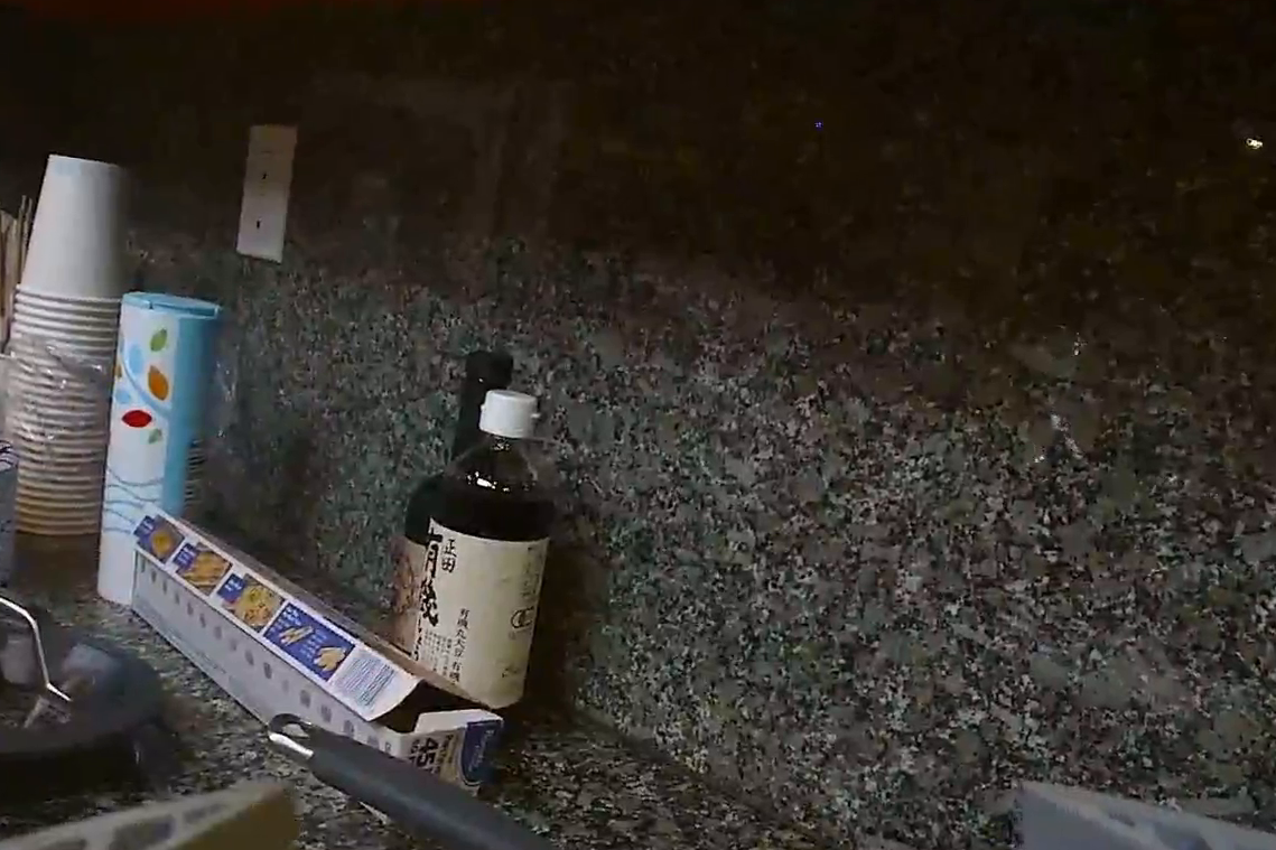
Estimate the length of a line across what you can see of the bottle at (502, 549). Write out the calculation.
True size ~ 6.6 cm
Edge pixels: (429, 535), (546, 558)
Size in pixels = sqrt((546 - 429)**2 + (558 - 535)**2) = 119 px
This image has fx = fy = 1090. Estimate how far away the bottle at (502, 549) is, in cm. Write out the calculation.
Depth = focal length * true size / size in pixels = 1090 * 6.6 / 119 = 60.5 cm
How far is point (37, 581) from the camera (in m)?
0.746
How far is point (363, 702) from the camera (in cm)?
52.3
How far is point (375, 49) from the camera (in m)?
0.808
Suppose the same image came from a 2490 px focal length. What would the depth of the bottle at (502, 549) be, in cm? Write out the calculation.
Depth = focal length * true size / size in pixels = 2490 * 6.6 / 119 = 138.1 cm
